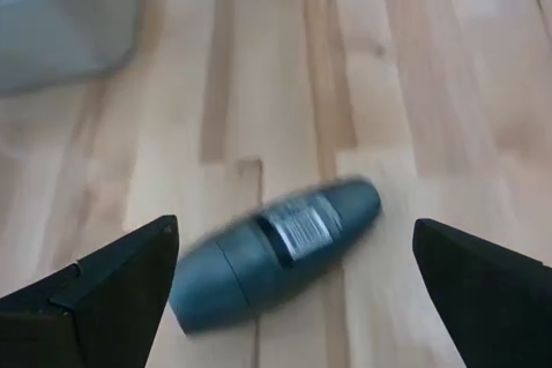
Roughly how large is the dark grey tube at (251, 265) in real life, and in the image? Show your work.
Real size ≈ 11.0 cm
Opposite edges: (171, 307), (379, 200)
Size in the image = √((379 - 171)² + (307 - 200)²) = 234 px
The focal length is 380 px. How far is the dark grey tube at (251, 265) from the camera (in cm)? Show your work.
Distance from the camera = focal length · real size / size in the image = 380 · 11.0 / 234 = 17.9 cm
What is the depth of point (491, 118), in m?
0.210
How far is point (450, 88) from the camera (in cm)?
22.4
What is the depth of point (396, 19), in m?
0.257
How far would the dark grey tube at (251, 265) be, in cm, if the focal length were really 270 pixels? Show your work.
Distance from the camera = focal length · real size / size in the image = 270 · 11.0 / 234 = 12.7 cm
